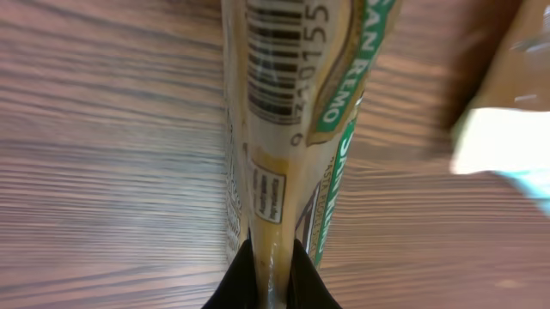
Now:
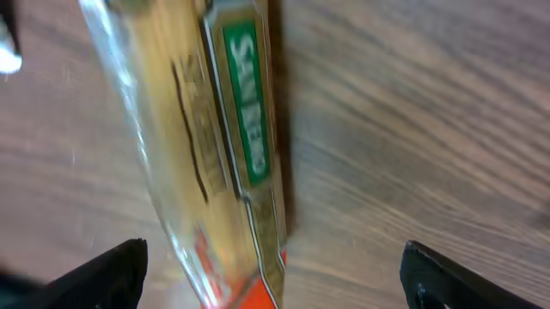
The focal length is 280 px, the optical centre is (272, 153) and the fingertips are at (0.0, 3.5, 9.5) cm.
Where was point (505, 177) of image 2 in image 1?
[387, 128]
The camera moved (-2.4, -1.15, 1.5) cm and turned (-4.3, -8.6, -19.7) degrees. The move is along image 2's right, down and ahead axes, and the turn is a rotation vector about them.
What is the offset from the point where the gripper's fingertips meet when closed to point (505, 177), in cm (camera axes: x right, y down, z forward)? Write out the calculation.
Match in image 1: (387, 128)
Lens distortion: small
With the camera's turn undone = (387, 128) rotated by (4.3, 8.6, 19.7) degrees = (445, 156)
Disparity in x = 445 − 505 = -60 px
Pixels from centre = 445 − 272 = 173 px
Depth = (focal length × move right − pixels from centre × move ahead) ÷ disparity = (280 × (-2.4) − 173 × 1.5) ÷ (-60) = (-672 − 259.5) ÷ (-60) = -931.5 ÷ (-60) = 15.5 cm
Right of the camera ≈ 13.1 cm
Down from the camera ≈ 1.3 cm
Offset = (right, down, depth) − fingertips = (13.1, 1.3, 15.5) − (0.0, 3.5, 9.5) = (13.1, -2.2, 6.0) cm
Between the fingers? no
